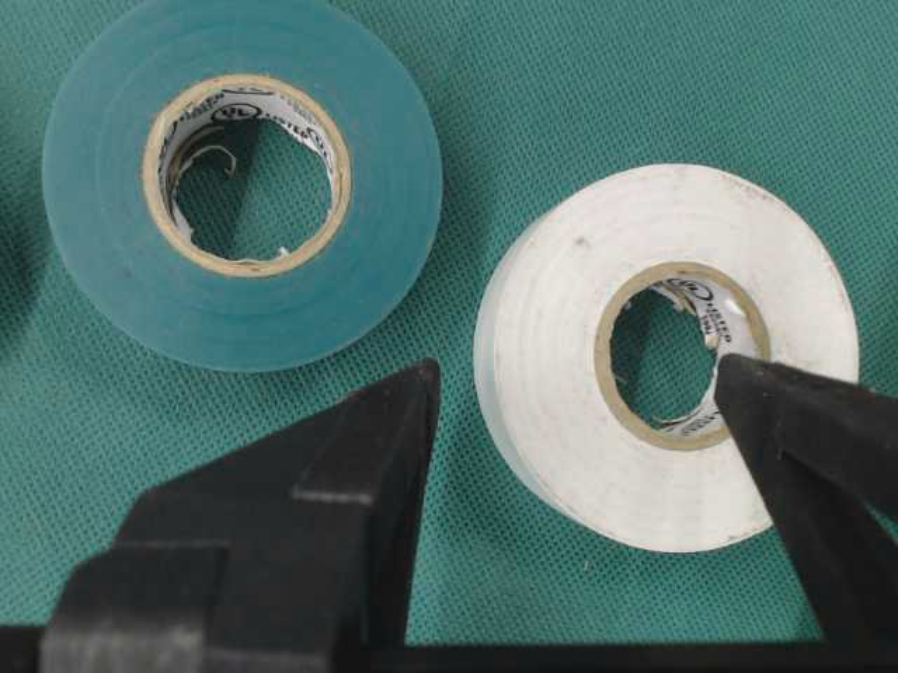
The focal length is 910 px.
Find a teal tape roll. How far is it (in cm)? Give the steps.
Location: (183, 69)
Edge pixels: (44, 185), (441, 185)
Size in the image = 441 - 44 = 397 px
True size: about 7.0 cm
Distance = focal length * true size / size in the image = 910 * 7.0 / 397 = 16.0 cm
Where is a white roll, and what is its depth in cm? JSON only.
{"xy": [696, 234], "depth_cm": 17.9}
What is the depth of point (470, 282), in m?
0.190
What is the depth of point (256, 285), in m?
0.165
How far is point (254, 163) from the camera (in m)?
0.182
